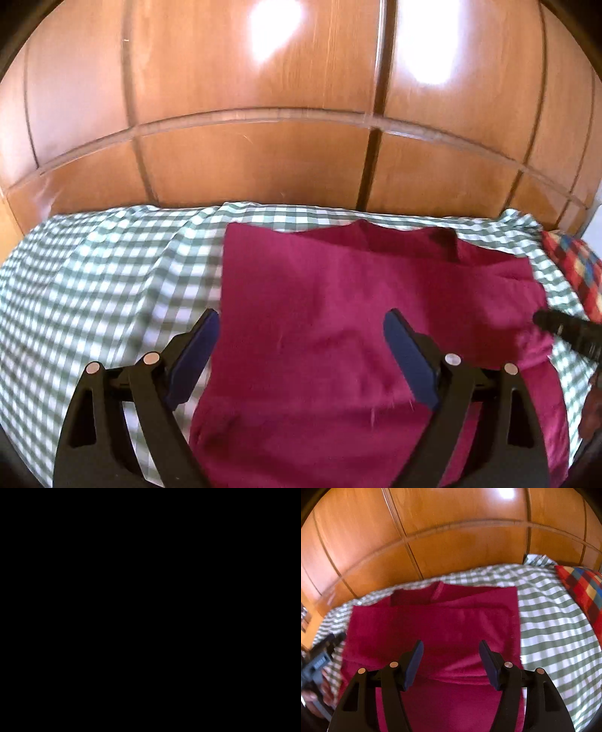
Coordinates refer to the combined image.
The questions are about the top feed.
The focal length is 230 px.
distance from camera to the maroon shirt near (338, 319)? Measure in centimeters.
17.8 centimeters
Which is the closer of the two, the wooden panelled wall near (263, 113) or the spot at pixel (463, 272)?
the spot at pixel (463, 272)
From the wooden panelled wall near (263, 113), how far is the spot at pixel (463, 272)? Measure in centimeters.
31.8 centimeters
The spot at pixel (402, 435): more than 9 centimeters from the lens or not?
yes
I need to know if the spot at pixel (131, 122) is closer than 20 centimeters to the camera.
no
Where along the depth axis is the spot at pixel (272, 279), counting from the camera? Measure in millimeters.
204 millimeters
